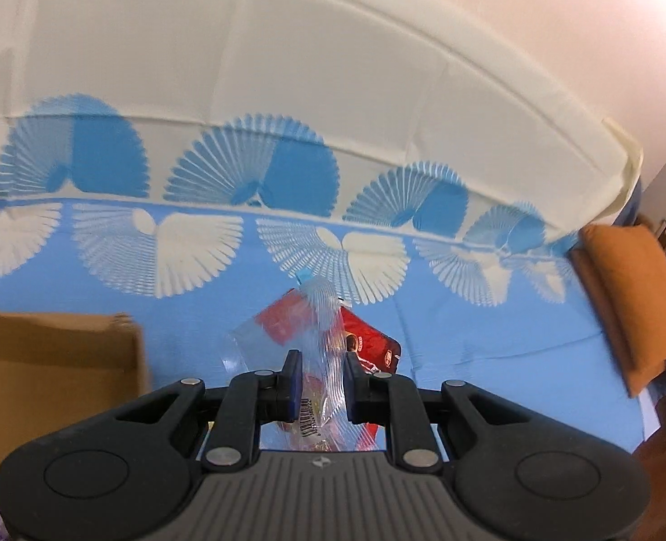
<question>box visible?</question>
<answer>Yep</answer>
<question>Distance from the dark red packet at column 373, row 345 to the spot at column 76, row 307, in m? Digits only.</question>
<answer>0.404</answer>
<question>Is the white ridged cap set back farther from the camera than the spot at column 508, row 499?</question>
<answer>White ridged cap not found</answer>
